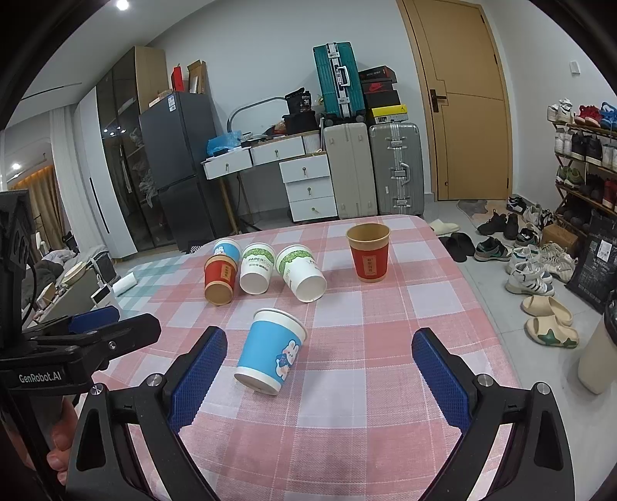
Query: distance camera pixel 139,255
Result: About 2.71 m
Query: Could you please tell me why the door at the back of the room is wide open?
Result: It's actually closed.
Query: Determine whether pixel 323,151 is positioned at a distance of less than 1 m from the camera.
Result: No
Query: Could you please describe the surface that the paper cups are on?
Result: The cups are on a table covered with a pink and white checked cloth.
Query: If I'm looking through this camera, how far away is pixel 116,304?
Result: About 0.53 m
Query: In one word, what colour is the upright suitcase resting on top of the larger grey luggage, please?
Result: Green
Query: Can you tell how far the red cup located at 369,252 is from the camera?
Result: About 0.36 m
